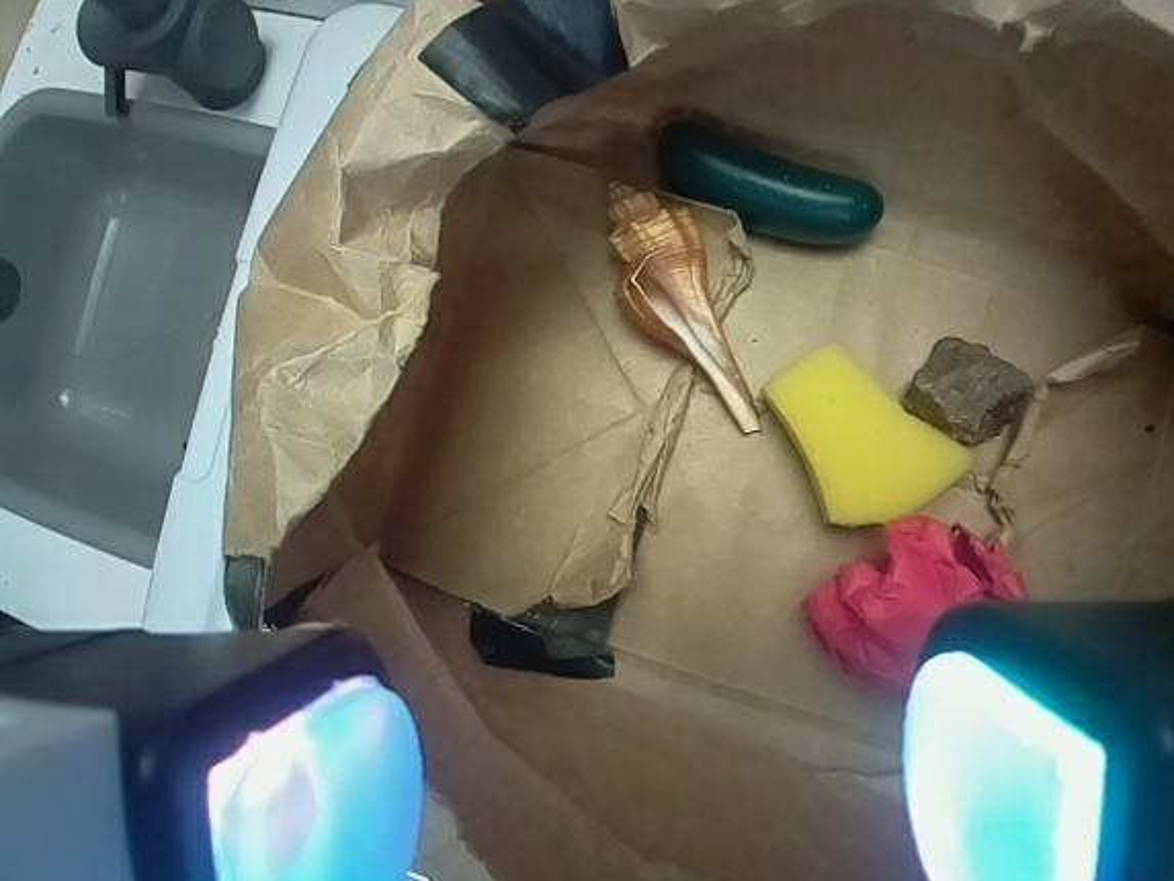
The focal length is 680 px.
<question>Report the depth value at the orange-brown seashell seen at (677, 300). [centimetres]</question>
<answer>around 20.6 cm</answer>
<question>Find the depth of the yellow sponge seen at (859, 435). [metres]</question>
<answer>around 0.189 m</answer>
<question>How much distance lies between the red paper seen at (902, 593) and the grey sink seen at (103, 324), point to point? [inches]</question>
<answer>around 15.3 in</answer>
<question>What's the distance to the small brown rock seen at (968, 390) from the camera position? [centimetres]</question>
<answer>around 18.6 cm</answer>
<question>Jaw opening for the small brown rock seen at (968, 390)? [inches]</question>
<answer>around 1.2 in</answer>
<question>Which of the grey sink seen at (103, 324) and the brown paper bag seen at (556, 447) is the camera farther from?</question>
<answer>the grey sink</answer>
